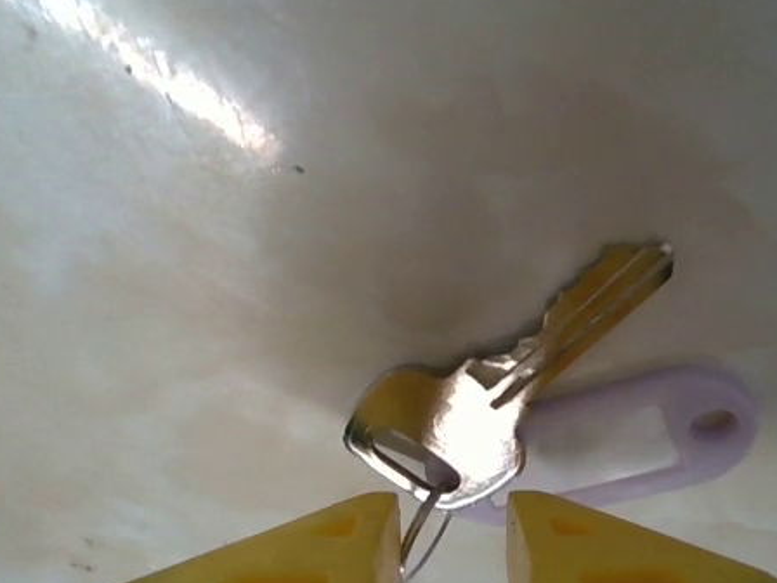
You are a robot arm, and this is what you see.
**teleop check: sideways distance from claw to the brass-and-silver key @ column 476, row 406 in cm? Digits only. Positive means right.**
0.3

**From the tips of the fingers, how far forward along the approach axis is the brass-and-silver key @ column 476, row 406 in cm? Digits only.**
0.8

**What is the forward (approach-axis) distance from the jaw tips to the pale lilac tag @ column 649, row 441 in cm? Digits only.**
1.0

**What is the two-direction offset between the gripper axis and the pale lilac tag @ column 649, row 441 in cm? Digits only. Count right and down as positive.**
(2.9, -0.6)

